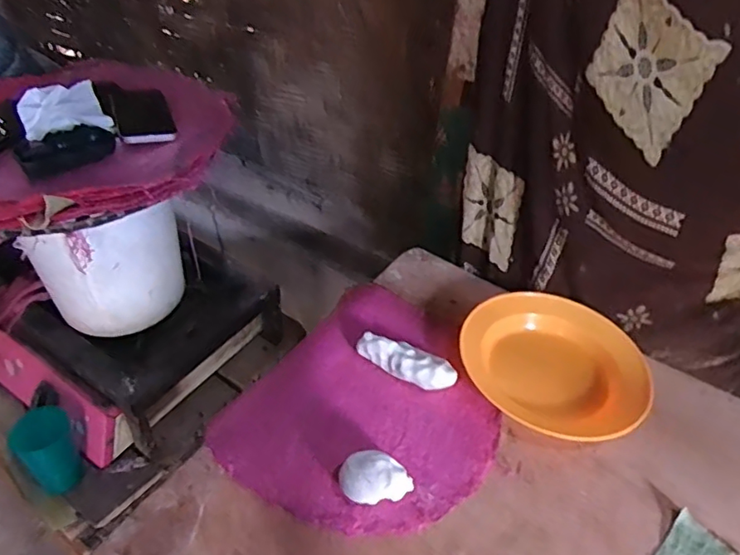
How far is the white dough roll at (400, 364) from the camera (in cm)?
69.1
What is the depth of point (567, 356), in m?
0.675
